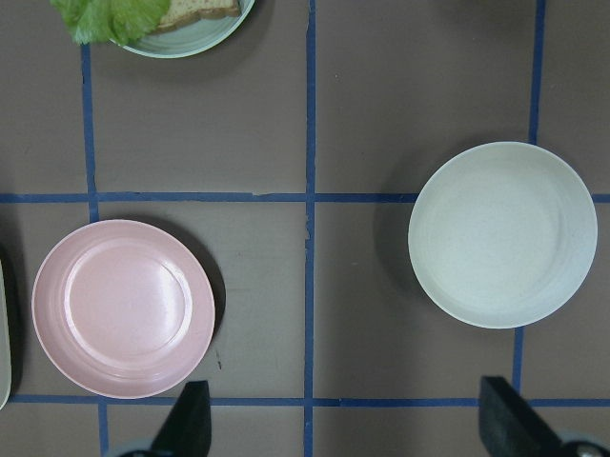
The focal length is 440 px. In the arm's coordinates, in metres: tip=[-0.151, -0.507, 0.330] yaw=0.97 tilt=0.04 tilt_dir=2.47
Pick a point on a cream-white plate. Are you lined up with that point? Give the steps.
Cream-white plate: pixel (502, 226)
Where the gripper would land: (320, 259)
Gap right in the image ≈ 0.203 m
Gap up in the image ≈ 0.035 m
Image right, in the arm's axes = (cos(yaw), sin(yaw)) = (cos(0.97), sin(0.97)) = (0.565, 0.825)
Image up, in the arm's axes = (-sin(yaw), cos(yaw)) = (-0.825, 0.565)
Move = gap right * image right + gap up * image up = 0.203 * (0.565, 0.825) + 0.035 * (-0.825, 0.565) = (0.086, 0.187) m
New position = tip + move = (-0.151, -0.507) + (0.086, 0.187) = (-0.065, -0.320) m
Distance to move = sqrt(0.086^2 + 0.187^2) = 0.206 m
Lined up (within 0.02 m)? 0.206 >= 0.02, so no
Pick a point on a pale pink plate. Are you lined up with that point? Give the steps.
Pale pink plate: pixel (124, 299)
Where the gripper would land: (320, 259)
Gap right in the image ≈ -0.226 m
Gap up in the image ≈ -0.042 m
Image right, in the arm's axes = (cos(yaw), sin(yaw)) = (cos(0.97), sin(0.97)) = (0.565, 0.825)
Image up, in the arm's axes = (-sin(yaw), cos(yaw)) = (-0.825, 0.565)
Move = gap right * image right + gap up * image up = -0.226 * (0.565, 0.825) + (-0.042) * (-0.825, 0.565) = (-0.093, -0.210) m
New position = tip + move = (-0.151, -0.507) + (-0.093, -0.210) = (-0.244, -0.717) m
Distance to move = sqrt((-0.093)^2 + (-0.210)^2) = 0.230 m
Lined up (within 0.02 m)? 0.230 >= 0.02, so no
